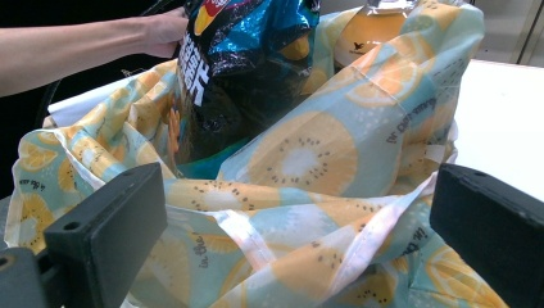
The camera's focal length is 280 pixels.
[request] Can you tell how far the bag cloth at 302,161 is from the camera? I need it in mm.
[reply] 118 millimeters.
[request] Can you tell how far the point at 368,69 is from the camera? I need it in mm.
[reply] 120 millimeters.
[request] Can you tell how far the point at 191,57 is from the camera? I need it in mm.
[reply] 172 millimeters.
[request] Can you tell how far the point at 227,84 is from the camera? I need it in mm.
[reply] 153 millimeters.
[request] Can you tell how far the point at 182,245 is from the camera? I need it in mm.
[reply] 111 millimeters.
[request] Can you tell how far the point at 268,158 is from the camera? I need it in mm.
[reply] 123 millimeters.
